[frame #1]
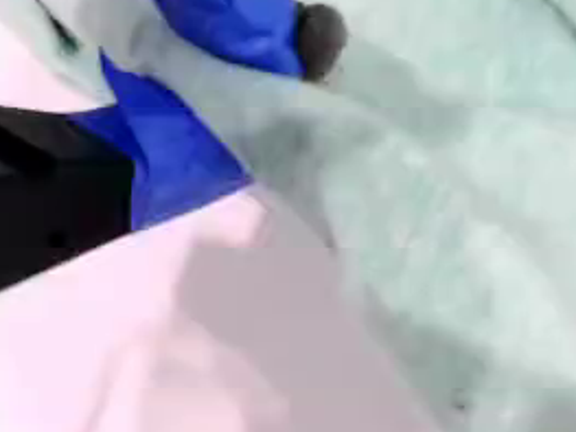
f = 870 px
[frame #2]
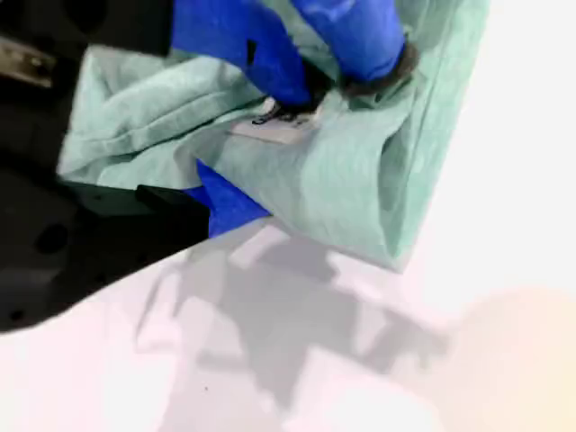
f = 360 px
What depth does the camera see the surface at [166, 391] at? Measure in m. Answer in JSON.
{"answer_m": 0.135}
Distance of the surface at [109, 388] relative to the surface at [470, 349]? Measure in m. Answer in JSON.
{"answer_m": 0.145}
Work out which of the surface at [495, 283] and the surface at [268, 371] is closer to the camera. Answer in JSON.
{"answer": "surface at [495, 283]"}
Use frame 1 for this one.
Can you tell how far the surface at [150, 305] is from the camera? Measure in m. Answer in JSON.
{"answer_m": 0.161}
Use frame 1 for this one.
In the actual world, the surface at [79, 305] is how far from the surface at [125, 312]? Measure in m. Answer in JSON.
{"answer_m": 0.012}
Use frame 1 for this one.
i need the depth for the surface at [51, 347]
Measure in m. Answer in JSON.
{"answer_m": 0.174}
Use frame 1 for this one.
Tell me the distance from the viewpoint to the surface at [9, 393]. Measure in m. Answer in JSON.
{"answer_m": 0.179}
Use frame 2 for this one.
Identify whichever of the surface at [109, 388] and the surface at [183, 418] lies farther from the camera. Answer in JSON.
{"answer": "surface at [109, 388]"}
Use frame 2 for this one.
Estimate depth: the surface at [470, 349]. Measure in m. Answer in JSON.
{"answer_m": 0.086}
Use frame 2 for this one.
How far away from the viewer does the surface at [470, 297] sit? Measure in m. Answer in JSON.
{"answer_m": 0.087}
